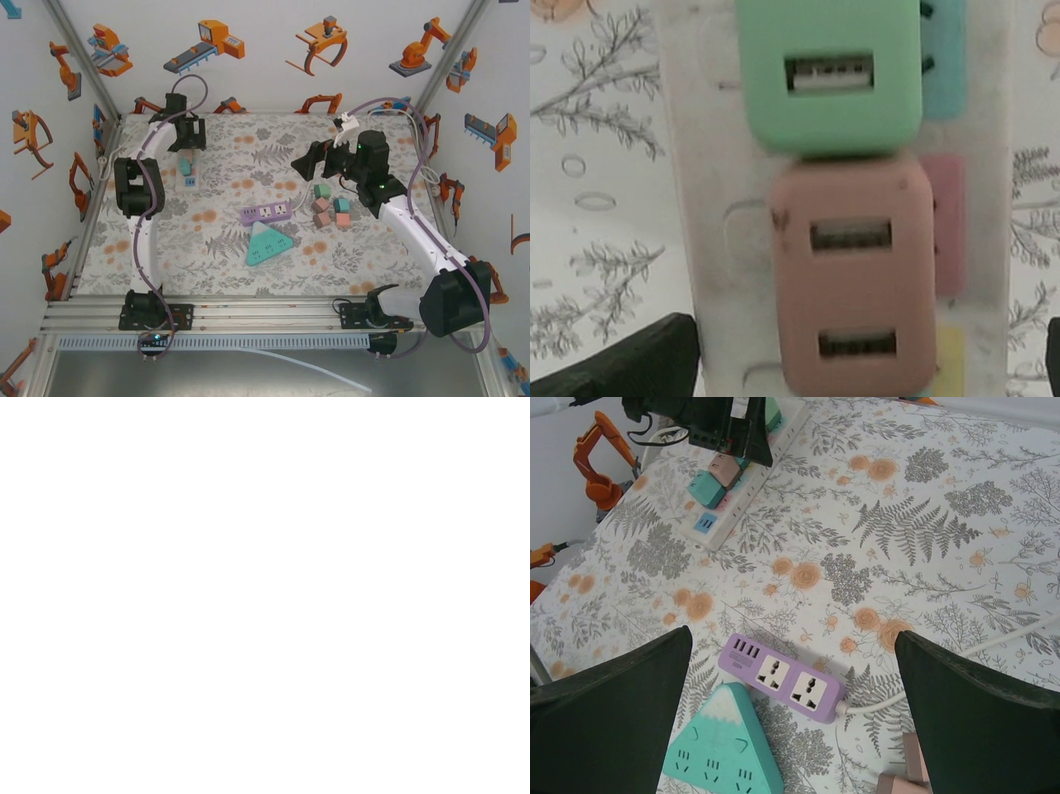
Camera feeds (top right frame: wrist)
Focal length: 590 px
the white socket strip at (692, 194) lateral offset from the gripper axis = Left 4.0 cm.
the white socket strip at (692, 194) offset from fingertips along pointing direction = 1.1 cm.
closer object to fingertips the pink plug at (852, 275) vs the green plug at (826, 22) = The pink plug.
